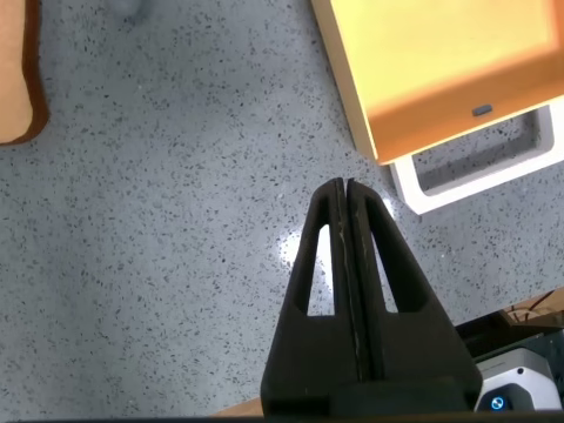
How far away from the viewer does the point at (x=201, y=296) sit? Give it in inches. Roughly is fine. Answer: 13 in.
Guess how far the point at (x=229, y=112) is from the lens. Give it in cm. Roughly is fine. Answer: 30 cm.
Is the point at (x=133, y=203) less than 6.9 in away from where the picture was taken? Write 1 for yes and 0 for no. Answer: 0
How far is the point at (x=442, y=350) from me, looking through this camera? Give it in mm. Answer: 68 mm.
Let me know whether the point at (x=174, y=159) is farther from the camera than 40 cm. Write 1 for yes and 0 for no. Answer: 0
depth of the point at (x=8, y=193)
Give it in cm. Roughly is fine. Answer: 31 cm.
